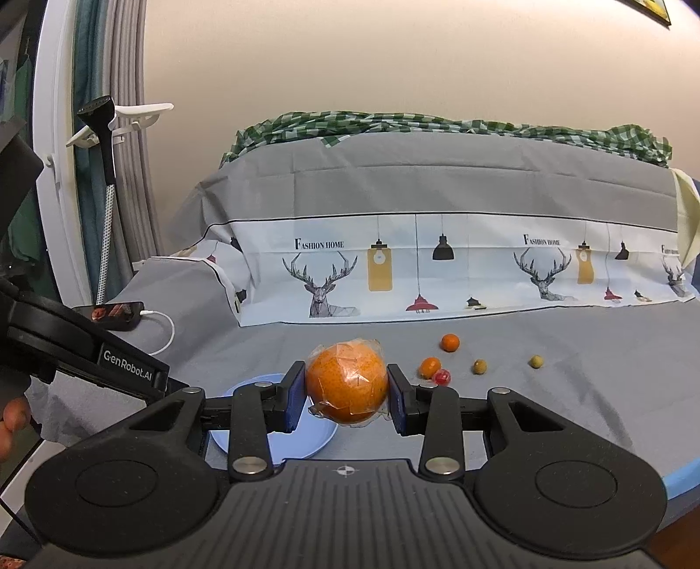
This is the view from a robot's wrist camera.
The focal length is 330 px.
Input: What's the distance to the point at (257, 172) from the camera position (centimetres)? Leave out the unit.
Output: 83.3
Input: What's the distance to the point at (568, 407) from the camera position (centimetres)? Leave out the unit.
Output: 42.4
Input: What's the distance to the point at (195, 405) from the camera position (centimetres)? Leave out the unit.
Output: 8.1
Input: What's the distance to the point at (364, 30) from the camera position (centimetres)? Leave out the unit.
Output: 79.2
